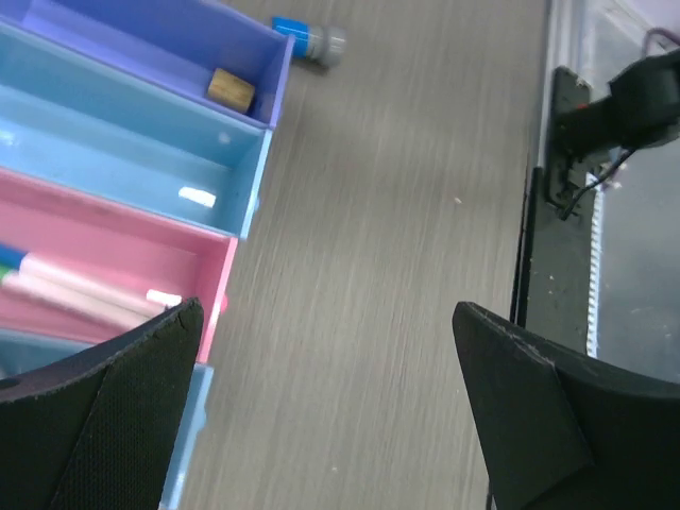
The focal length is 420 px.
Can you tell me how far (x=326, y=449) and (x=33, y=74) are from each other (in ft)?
1.081

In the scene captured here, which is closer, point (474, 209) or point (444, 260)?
point (444, 260)

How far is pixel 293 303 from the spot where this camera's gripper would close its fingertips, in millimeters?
195

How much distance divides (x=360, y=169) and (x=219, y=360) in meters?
0.209

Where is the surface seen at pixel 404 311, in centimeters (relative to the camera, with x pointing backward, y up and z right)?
(-39.0, -5.1, 5.9)

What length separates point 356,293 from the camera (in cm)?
36.9

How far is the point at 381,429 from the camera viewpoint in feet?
1.185

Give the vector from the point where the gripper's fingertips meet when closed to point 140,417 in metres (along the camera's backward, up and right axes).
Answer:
(0.049, -0.021, -0.045)

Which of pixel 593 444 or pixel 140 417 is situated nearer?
pixel 593 444

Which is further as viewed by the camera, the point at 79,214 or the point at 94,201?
the point at 79,214

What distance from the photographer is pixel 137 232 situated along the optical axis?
274 mm

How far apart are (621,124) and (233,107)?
0.405 metres

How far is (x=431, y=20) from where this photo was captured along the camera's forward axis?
46.5cm

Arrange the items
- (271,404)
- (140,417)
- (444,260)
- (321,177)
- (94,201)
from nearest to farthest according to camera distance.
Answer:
(140,417), (94,201), (271,404), (321,177), (444,260)

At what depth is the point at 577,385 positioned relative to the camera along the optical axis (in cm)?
7.6

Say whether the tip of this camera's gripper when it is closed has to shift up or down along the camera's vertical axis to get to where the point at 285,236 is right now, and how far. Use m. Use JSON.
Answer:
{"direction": "up", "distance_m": 0.035}

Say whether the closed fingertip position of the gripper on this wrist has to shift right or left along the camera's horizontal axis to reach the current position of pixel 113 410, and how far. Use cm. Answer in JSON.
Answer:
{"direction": "left", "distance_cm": 4.5}

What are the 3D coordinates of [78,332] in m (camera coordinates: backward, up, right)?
(-0.264, -0.048, -0.168)

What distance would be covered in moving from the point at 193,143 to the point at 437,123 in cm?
26.3

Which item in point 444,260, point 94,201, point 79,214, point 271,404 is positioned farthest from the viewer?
point 444,260

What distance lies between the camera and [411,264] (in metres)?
0.402

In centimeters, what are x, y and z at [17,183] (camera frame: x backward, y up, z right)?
(-22.3, 4.0, -17.5)

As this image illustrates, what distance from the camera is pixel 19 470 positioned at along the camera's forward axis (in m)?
0.062

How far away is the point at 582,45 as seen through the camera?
1.953 ft

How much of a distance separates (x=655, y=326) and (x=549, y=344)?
625 mm

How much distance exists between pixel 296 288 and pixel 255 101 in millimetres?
155

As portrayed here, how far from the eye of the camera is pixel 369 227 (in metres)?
0.385
